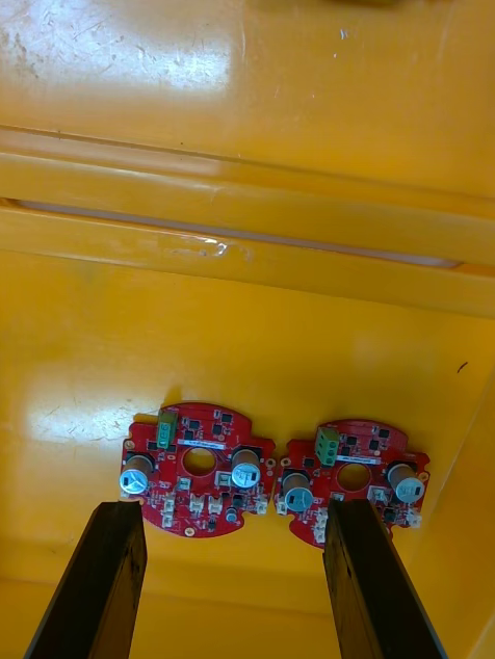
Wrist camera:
Prompt: Need to know the nearer one: the spot at pixel 395,175 or the spot at pixel 150,358.
Response: the spot at pixel 395,175

Prompt: Along the optical axis, what's the offset from the spot at pixel 415,38 to the spot at pixel 78,317 (millimetres)?
Response: 50 mm

Prompt: What's the depth to the spot at pixel 33,506 (millimetres)?
Response: 270 mm

Prompt: How far is the spot at pixel 395,175 to the spot at pixel 150,358 (millimetres)?
Response: 154 mm

